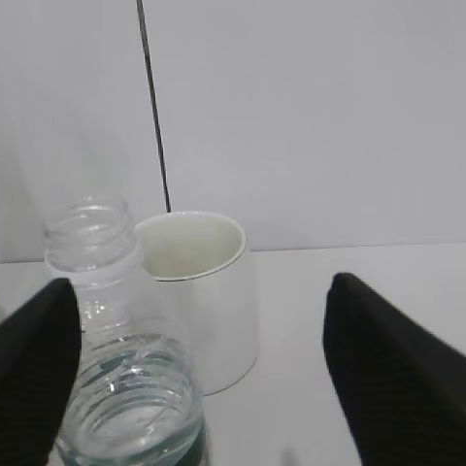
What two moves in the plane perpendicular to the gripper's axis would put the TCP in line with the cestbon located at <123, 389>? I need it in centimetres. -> left: 2.7 centimetres and down: 5.0 centimetres
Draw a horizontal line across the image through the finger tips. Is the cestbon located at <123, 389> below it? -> yes
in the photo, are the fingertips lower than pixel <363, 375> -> no
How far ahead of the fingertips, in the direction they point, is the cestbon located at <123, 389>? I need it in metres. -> approximately 0.026 metres
